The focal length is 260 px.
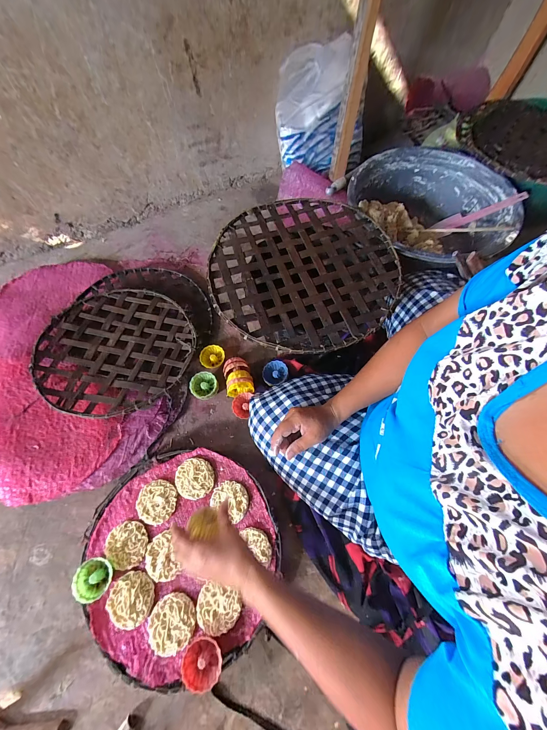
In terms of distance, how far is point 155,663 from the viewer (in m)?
0.422

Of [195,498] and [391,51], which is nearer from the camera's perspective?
[195,498]

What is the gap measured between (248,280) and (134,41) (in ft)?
2.010

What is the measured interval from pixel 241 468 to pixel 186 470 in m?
0.113

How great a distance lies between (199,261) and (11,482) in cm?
69.6

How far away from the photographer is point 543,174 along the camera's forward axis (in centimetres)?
61.4

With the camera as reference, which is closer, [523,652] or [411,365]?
[523,652]

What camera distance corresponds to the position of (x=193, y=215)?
0.881 metres

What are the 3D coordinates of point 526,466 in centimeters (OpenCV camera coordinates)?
(17.5, 7.0, 17.8)

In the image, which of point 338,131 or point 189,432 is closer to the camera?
point 189,432

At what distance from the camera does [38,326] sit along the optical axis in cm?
63.0

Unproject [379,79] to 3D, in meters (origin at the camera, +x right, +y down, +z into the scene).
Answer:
(0.329, -0.890, 0.798)

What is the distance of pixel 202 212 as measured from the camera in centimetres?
89.0

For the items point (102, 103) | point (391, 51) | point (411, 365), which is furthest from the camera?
point (391, 51)

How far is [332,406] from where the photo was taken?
42.4 cm

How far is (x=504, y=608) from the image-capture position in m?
0.142

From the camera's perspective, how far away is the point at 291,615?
1.006 feet

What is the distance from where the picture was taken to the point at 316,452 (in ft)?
1.423

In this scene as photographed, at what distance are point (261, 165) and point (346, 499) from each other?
103.6 cm

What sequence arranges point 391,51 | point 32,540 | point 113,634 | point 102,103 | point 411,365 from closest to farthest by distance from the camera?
point 411,365
point 113,634
point 32,540
point 102,103
point 391,51

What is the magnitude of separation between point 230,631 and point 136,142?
1145 mm

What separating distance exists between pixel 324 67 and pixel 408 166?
32.6 cm

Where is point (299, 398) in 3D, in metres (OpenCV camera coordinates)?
(0.049, 0.062, 0.477)
